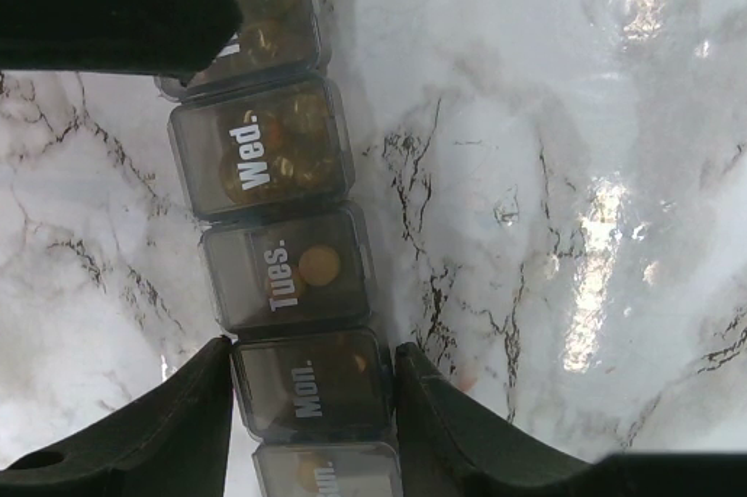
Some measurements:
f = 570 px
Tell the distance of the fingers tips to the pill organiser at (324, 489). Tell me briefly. The pill organiser at (324, 489) lies roughly 0.034 metres from the fingertips.
